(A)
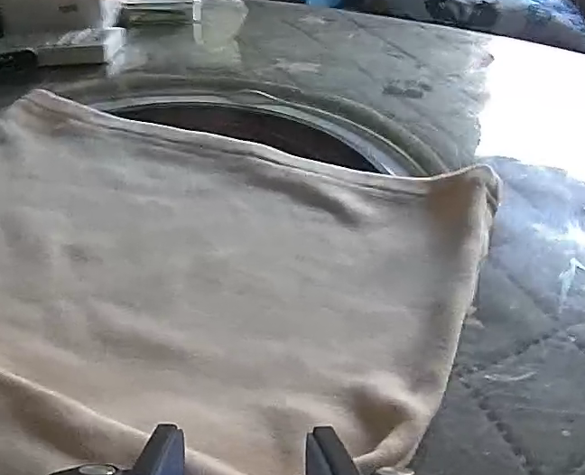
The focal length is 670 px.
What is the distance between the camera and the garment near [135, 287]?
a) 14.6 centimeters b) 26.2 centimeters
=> b
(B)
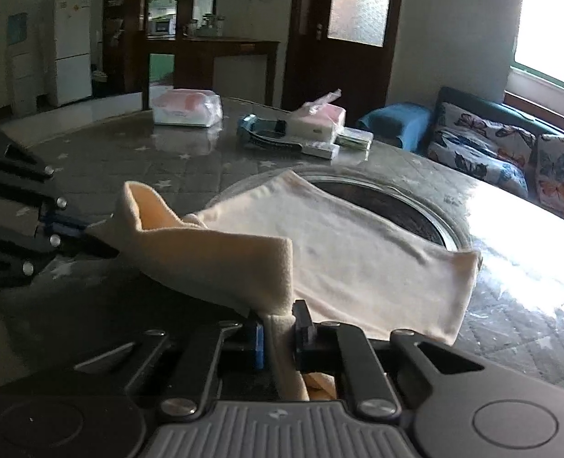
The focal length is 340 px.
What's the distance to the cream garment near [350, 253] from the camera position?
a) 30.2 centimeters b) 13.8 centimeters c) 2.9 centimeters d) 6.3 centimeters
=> a
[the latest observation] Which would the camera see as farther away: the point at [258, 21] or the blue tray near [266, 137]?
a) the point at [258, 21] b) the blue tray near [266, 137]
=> a
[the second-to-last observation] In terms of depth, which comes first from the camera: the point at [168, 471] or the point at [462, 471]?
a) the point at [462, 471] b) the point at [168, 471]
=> b
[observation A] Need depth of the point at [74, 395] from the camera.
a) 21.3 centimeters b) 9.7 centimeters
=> a
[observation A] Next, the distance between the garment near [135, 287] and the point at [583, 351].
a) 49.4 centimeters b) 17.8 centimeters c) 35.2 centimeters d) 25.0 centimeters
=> b
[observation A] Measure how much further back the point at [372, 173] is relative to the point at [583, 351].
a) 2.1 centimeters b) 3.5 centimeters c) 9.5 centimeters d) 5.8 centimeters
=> c
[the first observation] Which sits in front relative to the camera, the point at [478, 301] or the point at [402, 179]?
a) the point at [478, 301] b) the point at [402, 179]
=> a
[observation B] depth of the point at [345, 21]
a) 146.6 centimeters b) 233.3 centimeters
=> b
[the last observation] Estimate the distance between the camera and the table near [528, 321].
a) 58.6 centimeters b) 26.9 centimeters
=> b
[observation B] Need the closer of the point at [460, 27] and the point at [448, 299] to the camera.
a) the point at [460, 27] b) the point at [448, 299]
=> b
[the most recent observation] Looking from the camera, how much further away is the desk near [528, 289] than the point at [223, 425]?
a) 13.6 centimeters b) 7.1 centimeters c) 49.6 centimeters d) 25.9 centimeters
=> d
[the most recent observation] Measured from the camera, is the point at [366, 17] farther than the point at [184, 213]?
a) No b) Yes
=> b
